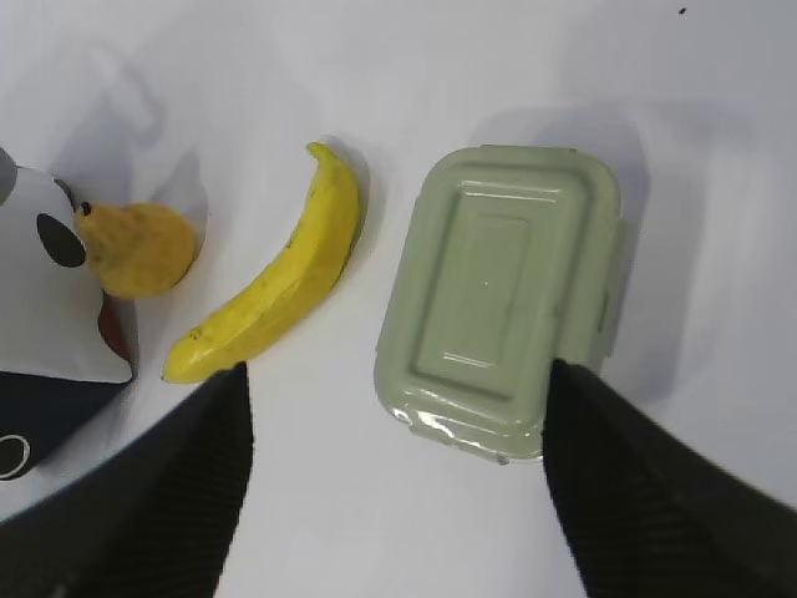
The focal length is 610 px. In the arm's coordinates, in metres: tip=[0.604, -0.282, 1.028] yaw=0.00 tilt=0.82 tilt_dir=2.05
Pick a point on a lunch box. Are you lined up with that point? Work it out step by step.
Lunch box: pixel (501, 299)
Spot straight below the gripper: (579, 431)
Error right in the image ≈ -0.019 m
Error up in the image ≈ 0.057 m
Image right, in the arm's axes = (cos(yaw), sin(yaw)) = (cos(0.00), sin(0.00)) = (1.000, 0.000)
Image up, in the arm's axes = (-sin(yaw), cos(yaw)) = (0.000, 1.000)
Move = error right * image right + error up * image up = -0.019 * (1.000, 0.000) + 0.057 * (0.000, 1.000) = (-0.019, 0.057) m
New position = tip + move = (0.604, -0.282) + (-0.019, 0.057) = (0.585, -0.225) m
Length of the move = sqrt((-0.019)^2 + 0.057^2) = 0.060 m
Lined up (within 0.02 m)? 0.060 >= 0.02, so no
